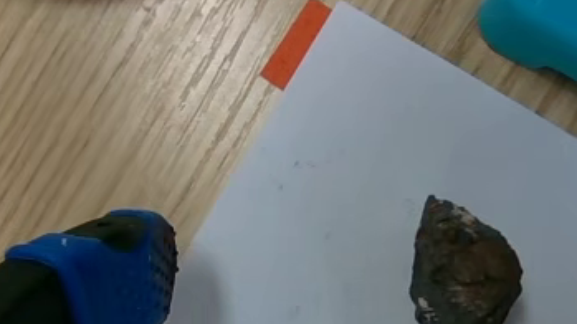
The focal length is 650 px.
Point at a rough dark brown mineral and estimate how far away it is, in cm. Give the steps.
Position in the image: (468, 268)
Edge pixels: (411, 274), (521, 286)
Span in pixels = √((521 − 411)² + (286 − 274)²) = 111 px
Physical span ≈ 1.8 cm
Depth = focal length × physical span / span in pixels = 650 × 1.8 / 111 = 10.5 cm
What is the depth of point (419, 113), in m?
0.126
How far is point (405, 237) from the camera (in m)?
0.124
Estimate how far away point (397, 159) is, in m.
0.125
